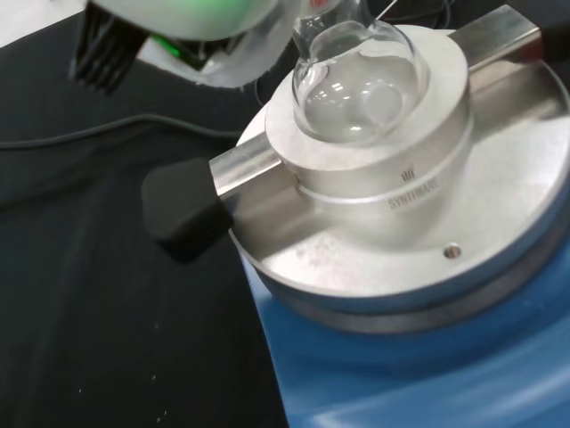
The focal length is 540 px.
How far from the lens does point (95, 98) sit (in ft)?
1.770

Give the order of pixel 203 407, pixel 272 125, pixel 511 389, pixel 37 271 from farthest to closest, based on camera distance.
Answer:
pixel 37 271, pixel 203 407, pixel 272 125, pixel 511 389

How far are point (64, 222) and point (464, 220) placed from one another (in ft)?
1.110

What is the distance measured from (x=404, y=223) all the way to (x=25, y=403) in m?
0.266

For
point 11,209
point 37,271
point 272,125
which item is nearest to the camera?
point 272,125

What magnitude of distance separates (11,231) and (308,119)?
0.340m

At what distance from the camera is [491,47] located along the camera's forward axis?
20.2cm

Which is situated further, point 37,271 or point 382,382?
point 37,271

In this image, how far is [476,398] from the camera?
0.191 meters

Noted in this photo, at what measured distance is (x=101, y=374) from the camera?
0.326m

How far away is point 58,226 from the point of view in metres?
0.432

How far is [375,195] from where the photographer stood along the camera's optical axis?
198 millimetres

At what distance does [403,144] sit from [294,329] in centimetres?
9.4

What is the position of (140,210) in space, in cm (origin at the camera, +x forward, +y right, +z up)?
(40.7, -11.0, 0.3)

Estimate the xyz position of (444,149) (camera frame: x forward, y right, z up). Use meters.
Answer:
(0.193, 0.056, 0.023)

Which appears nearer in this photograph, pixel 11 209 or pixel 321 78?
pixel 321 78

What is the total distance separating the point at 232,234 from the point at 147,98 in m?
0.318

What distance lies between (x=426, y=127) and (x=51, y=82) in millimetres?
526

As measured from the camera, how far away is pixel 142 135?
1.535 feet

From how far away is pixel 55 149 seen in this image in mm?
506

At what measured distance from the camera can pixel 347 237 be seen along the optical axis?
0.671 ft

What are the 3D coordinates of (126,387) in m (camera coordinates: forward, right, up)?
(0.313, -0.092, -0.099)

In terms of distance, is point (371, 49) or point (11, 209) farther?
point (11, 209)
